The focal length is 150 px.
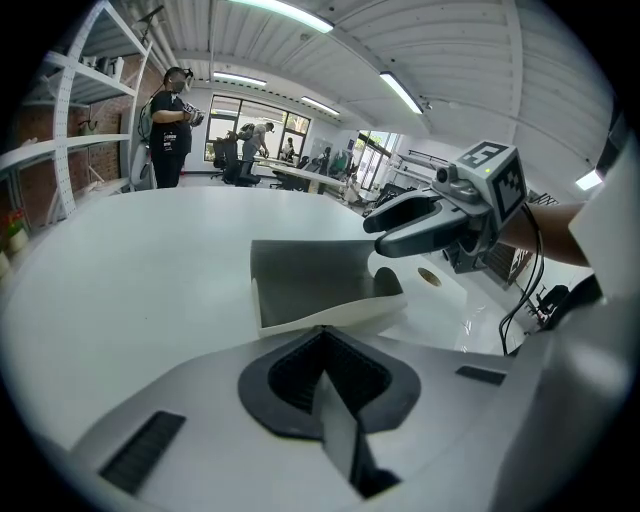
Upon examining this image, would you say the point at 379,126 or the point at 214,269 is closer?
the point at 214,269

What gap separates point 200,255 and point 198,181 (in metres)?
4.685

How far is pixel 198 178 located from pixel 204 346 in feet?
16.979

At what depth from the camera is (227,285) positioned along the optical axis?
5.50 inches

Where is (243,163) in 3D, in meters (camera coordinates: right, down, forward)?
(-1.138, -1.340, 1.895)

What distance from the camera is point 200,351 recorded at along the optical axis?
0.082m

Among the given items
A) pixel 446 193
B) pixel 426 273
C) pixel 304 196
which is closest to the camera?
pixel 446 193

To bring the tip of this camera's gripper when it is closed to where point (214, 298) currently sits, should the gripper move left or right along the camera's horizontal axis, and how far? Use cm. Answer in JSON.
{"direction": "left", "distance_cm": 10.8}

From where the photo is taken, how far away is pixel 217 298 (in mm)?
124

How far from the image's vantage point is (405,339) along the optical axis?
0.139 metres

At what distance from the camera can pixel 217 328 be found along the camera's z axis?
10.2 cm

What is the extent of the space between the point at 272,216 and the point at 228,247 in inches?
5.64

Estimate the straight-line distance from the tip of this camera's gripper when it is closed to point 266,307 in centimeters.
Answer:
6.1

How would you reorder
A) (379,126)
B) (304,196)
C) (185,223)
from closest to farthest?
(185,223), (304,196), (379,126)

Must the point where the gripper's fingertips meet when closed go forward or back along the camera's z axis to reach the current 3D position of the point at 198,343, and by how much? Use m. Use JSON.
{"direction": "back", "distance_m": 0.024}

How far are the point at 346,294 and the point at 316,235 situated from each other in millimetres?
152

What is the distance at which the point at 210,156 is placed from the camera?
3.697 metres

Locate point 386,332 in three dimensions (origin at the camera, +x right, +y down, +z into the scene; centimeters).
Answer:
(7.0, 8.3, 14.2)

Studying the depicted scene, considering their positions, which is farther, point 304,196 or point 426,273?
point 304,196

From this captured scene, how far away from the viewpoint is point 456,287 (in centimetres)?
26.9

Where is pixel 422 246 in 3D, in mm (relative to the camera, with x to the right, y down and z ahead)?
(102, -8, 135)

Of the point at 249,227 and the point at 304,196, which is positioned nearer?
the point at 249,227

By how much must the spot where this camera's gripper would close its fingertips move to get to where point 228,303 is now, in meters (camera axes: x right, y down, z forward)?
(-0.093, -0.007, 0.014)

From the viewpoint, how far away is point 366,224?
0.213 metres

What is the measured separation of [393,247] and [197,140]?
5.942m

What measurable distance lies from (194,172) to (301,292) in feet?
19.020

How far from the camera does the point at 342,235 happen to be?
1.070 feet
